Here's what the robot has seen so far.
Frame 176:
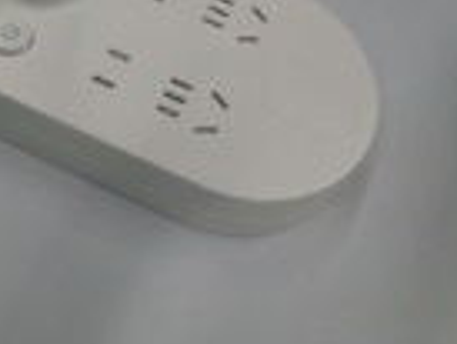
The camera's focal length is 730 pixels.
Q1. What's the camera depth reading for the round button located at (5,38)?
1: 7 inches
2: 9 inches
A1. 2

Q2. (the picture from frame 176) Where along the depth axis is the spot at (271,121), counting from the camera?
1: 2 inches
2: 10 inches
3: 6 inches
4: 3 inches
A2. 2

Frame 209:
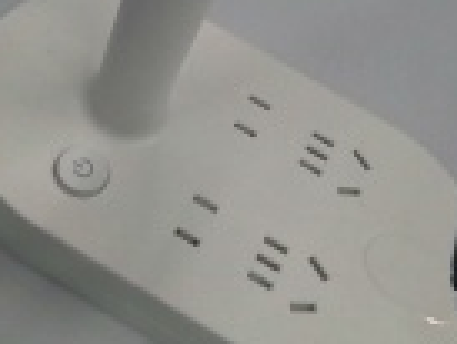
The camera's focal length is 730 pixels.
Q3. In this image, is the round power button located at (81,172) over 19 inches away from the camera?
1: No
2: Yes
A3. 1

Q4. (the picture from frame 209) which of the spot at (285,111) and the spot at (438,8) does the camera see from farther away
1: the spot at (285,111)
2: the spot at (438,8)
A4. 2

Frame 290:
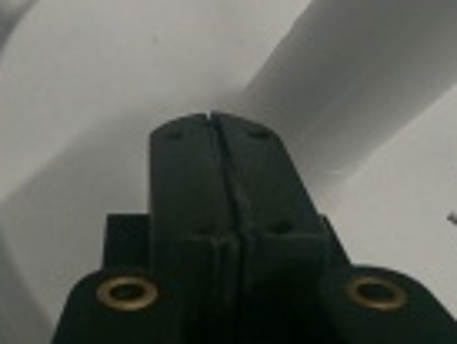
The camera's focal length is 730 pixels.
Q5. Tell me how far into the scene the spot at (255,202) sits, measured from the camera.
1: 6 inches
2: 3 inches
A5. 2

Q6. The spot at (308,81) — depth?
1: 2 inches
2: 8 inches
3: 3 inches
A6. 3

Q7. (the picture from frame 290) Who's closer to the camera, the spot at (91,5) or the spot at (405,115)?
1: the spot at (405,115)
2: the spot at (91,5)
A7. 1

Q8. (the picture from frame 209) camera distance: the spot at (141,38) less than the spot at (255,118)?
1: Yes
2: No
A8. 1

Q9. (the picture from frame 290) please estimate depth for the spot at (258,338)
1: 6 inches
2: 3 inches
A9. 2

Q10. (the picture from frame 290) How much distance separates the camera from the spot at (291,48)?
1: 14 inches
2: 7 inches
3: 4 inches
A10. 3

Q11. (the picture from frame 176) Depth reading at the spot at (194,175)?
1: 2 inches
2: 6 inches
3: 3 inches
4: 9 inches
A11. 4

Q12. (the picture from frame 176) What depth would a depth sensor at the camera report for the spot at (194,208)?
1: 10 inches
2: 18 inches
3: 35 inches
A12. 1

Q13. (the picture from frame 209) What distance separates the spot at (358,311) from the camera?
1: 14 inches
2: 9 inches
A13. 2

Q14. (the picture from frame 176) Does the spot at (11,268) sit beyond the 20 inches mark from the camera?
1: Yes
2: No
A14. 2

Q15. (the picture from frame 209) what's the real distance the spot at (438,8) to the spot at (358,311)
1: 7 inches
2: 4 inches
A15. 1

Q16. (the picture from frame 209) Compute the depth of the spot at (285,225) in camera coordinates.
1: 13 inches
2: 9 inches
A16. 2

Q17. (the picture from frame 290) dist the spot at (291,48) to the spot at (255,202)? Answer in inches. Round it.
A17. 1 inch

